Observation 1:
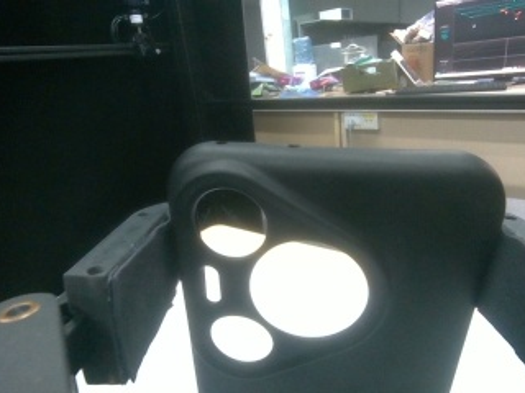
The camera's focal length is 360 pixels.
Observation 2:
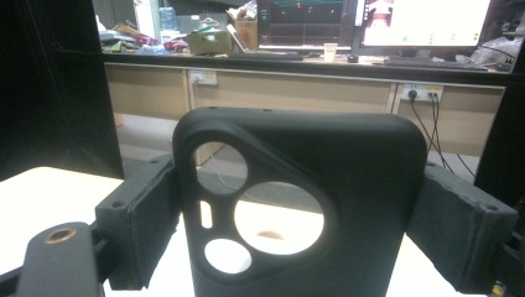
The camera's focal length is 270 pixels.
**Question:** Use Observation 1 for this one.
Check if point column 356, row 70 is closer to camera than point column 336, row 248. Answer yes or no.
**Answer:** no

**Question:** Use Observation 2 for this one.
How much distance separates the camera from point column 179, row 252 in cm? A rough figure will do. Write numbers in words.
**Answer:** thirty-four centimetres

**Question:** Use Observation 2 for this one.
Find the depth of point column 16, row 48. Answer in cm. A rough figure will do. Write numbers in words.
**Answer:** one hundred seventeen centimetres

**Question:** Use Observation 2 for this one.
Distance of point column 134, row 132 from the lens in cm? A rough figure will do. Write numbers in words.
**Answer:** two hundred forty-four centimetres

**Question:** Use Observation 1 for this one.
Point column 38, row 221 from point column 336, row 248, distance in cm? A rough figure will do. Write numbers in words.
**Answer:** one hundred thirty-four centimetres

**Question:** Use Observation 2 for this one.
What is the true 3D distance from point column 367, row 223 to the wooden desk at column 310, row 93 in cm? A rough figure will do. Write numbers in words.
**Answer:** one hundred forty-seven centimetres

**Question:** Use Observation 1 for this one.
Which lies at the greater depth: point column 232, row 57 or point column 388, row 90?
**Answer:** point column 388, row 90

